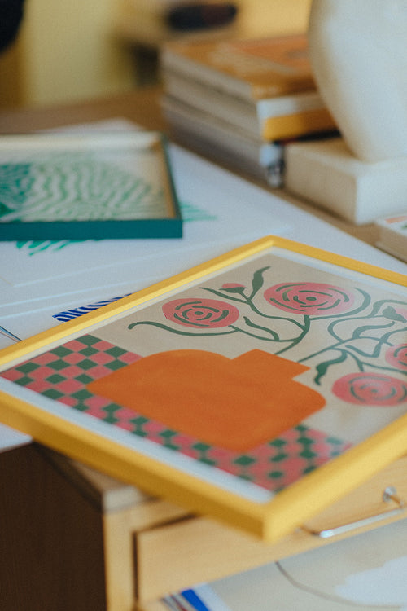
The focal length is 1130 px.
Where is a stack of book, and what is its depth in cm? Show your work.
Pixel: (243, 99)
Edge pixels: (162, 78), (333, 122)
Size in pixels = √((333 - 162)² + (122 - 78)²) = 177 px
Physical size ≈ 24.6 cm
Depth = focal length × physical size / size in pixels = 1130 × 24.6 / 177 = 157.1 cm
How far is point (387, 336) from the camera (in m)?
1.106
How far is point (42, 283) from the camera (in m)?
1.236
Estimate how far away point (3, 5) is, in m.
1.424
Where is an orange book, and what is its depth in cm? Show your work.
Pixel: (244, 65)
Edge pixels: (161, 59), (311, 70)
Size in pixels = √((311 - 161)² + (70 - 59)²) = 150 px
Physical size ≈ 21.4 cm
Depth = focal length × physical size / size in pixels = 1130 × 21.4 / 150 = 161.2 cm
